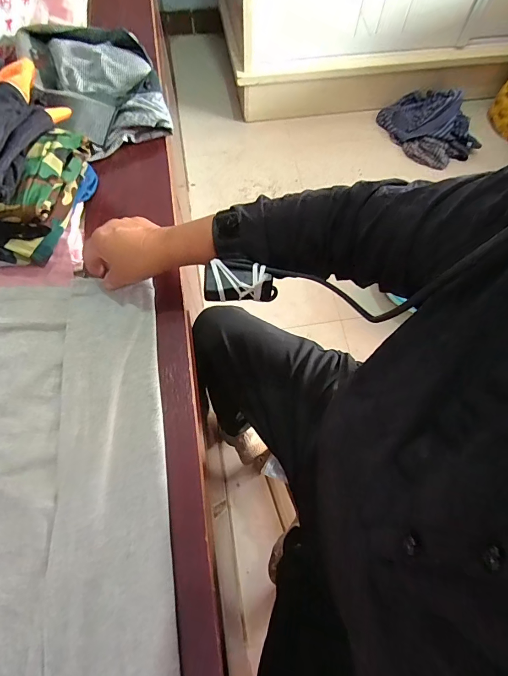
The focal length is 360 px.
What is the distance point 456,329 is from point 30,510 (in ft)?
1.264

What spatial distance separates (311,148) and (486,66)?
0.960 m

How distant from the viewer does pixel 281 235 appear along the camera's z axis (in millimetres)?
360

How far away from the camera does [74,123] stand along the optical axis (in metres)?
0.507

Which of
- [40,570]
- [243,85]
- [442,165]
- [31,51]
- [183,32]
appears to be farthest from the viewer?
[183,32]

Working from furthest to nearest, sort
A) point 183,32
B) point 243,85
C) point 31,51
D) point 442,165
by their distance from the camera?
point 183,32
point 442,165
point 243,85
point 31,51

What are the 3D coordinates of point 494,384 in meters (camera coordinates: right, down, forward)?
(0.124, 0.024, 0.185)

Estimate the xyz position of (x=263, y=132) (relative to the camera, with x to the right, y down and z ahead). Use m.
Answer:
(0.041, -0.868, 1.533)

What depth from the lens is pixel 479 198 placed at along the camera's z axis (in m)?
0.226

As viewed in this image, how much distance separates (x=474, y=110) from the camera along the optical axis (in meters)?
1.800

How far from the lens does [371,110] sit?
5.500 ft

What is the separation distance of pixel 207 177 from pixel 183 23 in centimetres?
100.4

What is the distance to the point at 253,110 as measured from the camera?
1.562 m

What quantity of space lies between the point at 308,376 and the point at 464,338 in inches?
14.21

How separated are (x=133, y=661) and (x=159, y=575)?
0.065m

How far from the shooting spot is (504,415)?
0.178 metres

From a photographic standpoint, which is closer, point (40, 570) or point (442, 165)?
point (40, 570)

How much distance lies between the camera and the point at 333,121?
1633 millimetres

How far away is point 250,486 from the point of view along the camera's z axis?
1.014 meters

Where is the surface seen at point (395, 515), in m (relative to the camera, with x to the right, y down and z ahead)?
(0.084, 0.105, 0.214)

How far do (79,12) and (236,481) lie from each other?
107.8 cm

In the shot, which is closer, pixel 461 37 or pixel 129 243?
pixel 129 243

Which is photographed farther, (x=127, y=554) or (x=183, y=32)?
(x=183, y=32)
